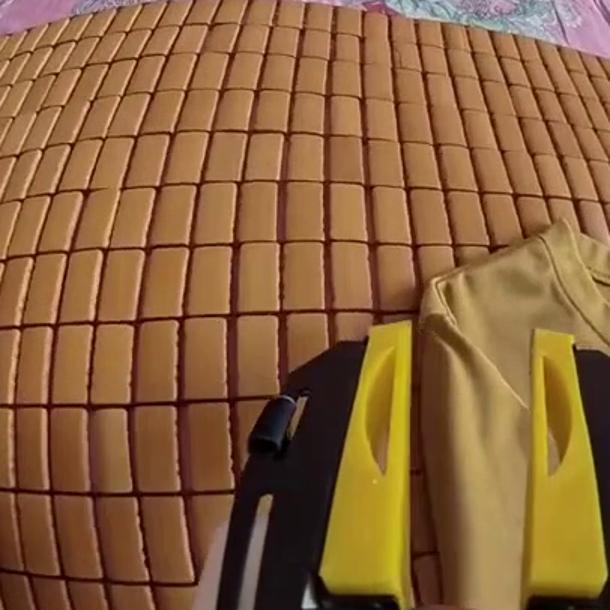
The real-world distance between the spot at (x=368, y=561) and the spot at (x=116, y=272) is approximately 7.1 in.
The spot at (x=111, y=155) and the spot at (x=149, y=215) are 2.1 in apart.
Out of the spot at (x=173, y=487) and the spot at (x=368, y=561), the one further from the camera is the spot at (x=173, y=487).
Between the spot at (x=499, y=15) and the spot at (x=116, y=272), the one lying at greater depth is the spot at (x=499, y=15).
The distance from the camera to the spot at (x=111, y=155) is 9.1 in.
Of the spot at (x=149, y=215) and the spot at (x=516, y=440), the shallower in depth is the spot at (x=516, y=440).
The spot at (x=173, y=487) and the spot at (x=499, y=15) are 16.6 in apart.
